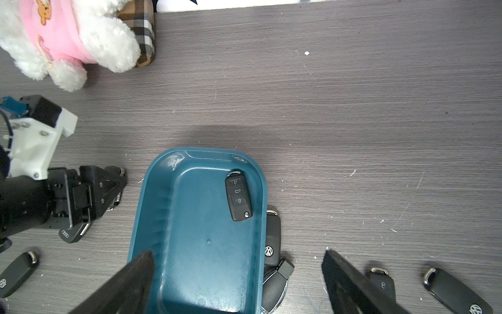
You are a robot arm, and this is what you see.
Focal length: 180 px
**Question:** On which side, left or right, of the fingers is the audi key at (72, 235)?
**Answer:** left

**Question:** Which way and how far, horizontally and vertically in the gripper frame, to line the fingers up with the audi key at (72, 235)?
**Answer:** 11.1 inches to the left, 5.7 inches down.

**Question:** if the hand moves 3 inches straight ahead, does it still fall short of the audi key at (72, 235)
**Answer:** Yep.

